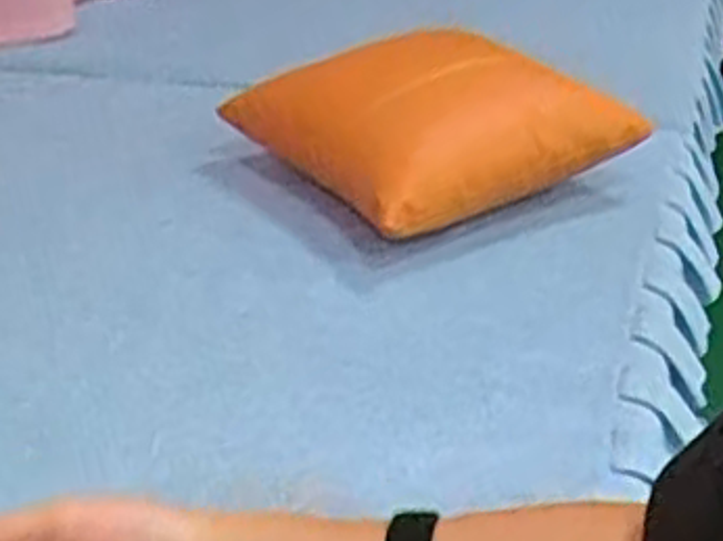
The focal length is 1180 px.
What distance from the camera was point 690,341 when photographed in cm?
115.5

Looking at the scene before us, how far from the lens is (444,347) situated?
107.3cm

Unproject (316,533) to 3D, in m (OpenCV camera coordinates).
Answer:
(-0.020, 0.117, 0.525)

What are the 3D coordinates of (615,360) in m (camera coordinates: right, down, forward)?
(0.226, 0.080, 1.040)

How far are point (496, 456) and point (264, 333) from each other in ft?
0.862

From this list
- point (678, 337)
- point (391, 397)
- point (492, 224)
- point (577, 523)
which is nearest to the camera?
point (577, 523)

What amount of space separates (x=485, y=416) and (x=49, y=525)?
1.674ft

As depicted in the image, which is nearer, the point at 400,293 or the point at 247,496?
the point at 247,496

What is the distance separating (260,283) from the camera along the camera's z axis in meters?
1.152

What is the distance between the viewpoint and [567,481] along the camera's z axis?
0.915 meters

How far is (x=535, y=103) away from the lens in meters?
1.329

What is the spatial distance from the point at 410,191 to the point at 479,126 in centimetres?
13.5

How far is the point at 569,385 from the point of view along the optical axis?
39.71 inches

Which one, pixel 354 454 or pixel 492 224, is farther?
pixel 492 224

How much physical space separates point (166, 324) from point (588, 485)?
427 millimetres

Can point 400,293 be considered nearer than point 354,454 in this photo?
No

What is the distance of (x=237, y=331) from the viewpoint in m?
1.085

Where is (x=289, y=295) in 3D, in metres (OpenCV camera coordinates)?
(-0.069, 0.024, 1.141)

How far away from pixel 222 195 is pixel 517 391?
20.43 inches

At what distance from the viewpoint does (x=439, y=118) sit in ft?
4.213

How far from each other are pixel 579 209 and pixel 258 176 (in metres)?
0.396

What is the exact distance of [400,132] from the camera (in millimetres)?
1251

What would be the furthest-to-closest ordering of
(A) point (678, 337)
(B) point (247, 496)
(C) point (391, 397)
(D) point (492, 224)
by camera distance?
(D) point (492, 224) → (A) point (678, 337) → (C) point (391, 397) → (B) point (247, 496)
